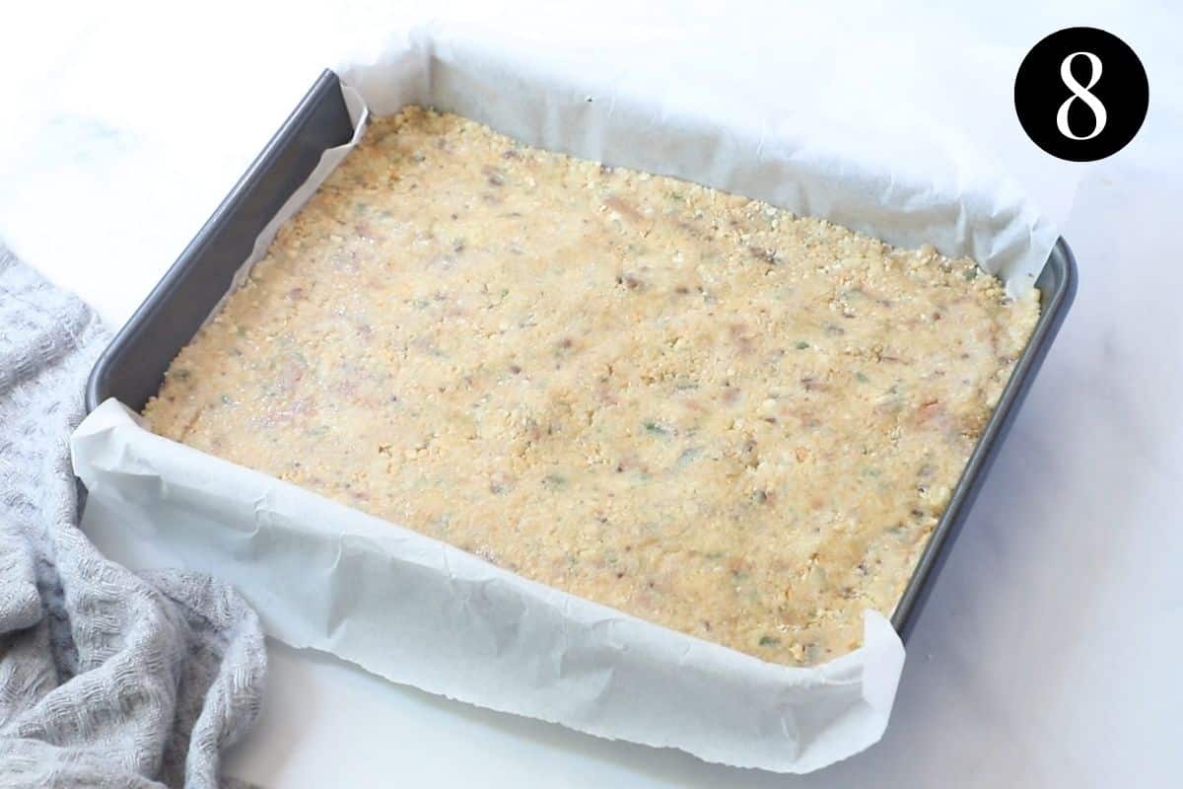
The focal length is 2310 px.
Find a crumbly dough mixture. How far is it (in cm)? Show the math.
Position in the image: (605, 385)
Edges: (230, 307), (968, 456)
Apparent size = √((968 − 230)² + (456 − 307)²) = 753 px
Physical size ≈ 26.3 cm
Depth = focal length × physical size / apparent size = 2310 × 26.3 / 753 = 80.7 cm
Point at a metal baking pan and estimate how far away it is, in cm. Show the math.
Position in the image: (292, 171)
Edges: (185, 255), (1016, 411)
Apparent size = √((1016 − 185)² + (411 − 255)²) = 846 px
Physical size ≈ 29.5 cm
Depth = focal length × physical size / apparent size = 2310 × 29.5 / 846 = 80.5 cm
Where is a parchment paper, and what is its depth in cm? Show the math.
Position in the image: (505, 610)
Edges: (300, 646), (945, 149)
Apparent size = √((945 − 300)² + (646 − 149)²) = 814 px
Physical size ≈ 26.4 cm
Depth = focal length × physical size / apparent size = 2310 × 26.4 / 814 = 74.9 cm
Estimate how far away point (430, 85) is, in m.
0.889
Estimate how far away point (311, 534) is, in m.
0.735
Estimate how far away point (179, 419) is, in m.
0.795
